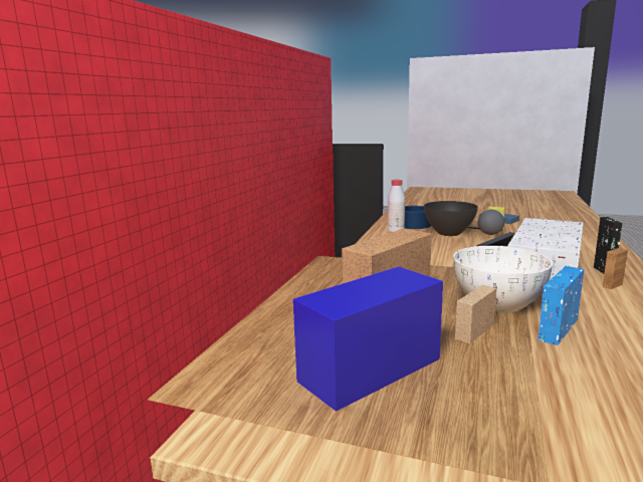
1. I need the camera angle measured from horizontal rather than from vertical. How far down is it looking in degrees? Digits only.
16
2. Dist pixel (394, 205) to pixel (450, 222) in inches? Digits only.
6
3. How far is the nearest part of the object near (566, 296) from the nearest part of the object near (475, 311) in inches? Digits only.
3
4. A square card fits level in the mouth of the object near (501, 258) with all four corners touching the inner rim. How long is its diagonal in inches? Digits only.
6
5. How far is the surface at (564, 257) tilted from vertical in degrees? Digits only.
0
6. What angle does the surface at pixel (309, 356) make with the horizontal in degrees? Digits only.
90
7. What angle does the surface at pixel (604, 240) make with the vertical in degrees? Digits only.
0
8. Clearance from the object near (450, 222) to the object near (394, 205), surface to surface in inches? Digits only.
2
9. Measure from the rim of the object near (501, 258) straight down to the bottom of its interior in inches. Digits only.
3
